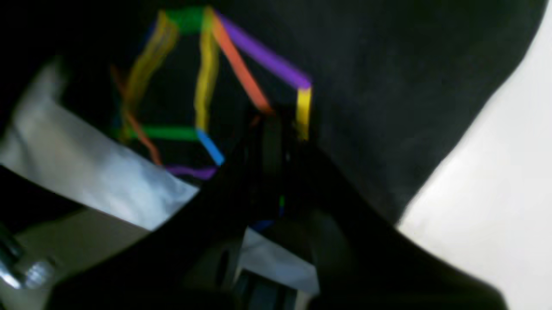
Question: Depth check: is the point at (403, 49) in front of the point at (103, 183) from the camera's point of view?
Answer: yes

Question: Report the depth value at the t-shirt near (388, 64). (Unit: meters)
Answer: roughly 0.120 metres

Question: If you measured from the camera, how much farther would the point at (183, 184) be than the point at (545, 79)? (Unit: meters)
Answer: roughly 0.062 metres

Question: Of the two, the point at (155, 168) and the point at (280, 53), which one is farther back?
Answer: the point at (155, 168)

